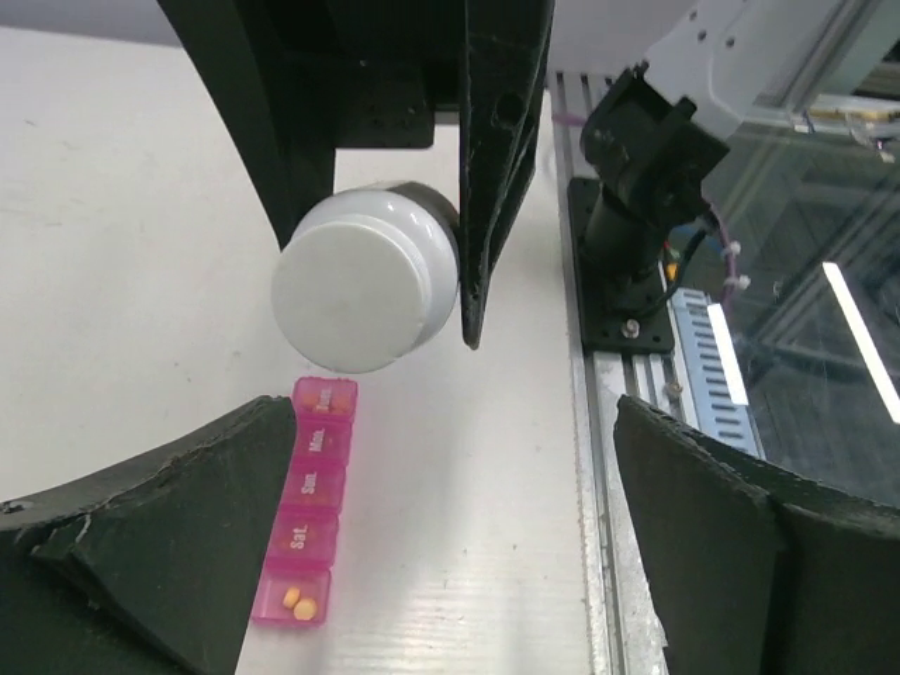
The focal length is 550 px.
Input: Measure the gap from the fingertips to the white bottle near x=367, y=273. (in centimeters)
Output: 4.3
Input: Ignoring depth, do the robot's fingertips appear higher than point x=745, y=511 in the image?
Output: yes
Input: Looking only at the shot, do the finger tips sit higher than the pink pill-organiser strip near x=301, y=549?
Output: yes
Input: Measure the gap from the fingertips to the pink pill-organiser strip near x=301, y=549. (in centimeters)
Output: 18.1
